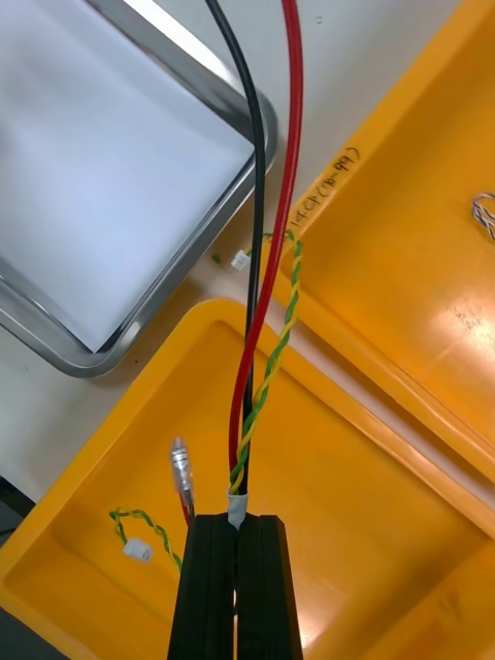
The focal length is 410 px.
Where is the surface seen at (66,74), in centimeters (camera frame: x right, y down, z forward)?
(-13.4, -19.8, 31.3)

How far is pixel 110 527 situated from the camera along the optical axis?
1.225 feet

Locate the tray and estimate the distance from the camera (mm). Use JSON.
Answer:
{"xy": [224, 204], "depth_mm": 295}

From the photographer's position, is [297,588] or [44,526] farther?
[297,588]

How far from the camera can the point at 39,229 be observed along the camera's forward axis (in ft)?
1.09

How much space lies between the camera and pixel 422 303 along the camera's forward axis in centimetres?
32.5

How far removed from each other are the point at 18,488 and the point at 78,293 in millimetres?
196

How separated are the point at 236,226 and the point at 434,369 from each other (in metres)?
0.20

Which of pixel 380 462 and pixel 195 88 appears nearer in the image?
pixel 195 88

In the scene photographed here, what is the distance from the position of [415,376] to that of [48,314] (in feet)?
1.02

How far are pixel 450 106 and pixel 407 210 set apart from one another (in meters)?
0.08

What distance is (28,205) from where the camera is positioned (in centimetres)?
33.0

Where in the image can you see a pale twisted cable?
(480, 212)

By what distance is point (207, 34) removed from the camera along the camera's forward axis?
12.03 inches

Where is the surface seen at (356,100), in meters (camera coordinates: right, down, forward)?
(0.089, -0.174, 0.305)

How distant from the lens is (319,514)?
35.7cm

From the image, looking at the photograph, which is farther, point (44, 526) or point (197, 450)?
point (197, 450)

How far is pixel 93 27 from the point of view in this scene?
0.31m

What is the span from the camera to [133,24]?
29.4 cm
